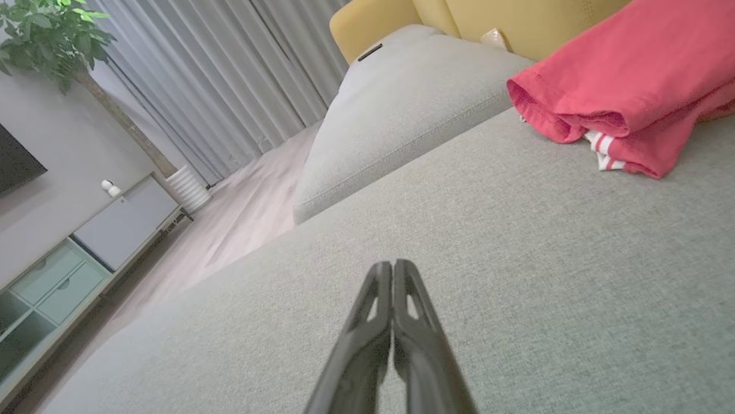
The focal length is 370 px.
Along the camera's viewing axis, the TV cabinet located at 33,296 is 1.86 m out.
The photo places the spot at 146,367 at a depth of 0.39 m.
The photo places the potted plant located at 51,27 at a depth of 2.82 m.
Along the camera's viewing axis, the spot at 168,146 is 3.96 m out.
